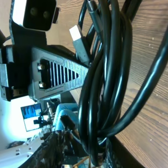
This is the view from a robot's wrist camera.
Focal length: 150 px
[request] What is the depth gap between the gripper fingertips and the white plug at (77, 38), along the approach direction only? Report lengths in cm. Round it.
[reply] 9
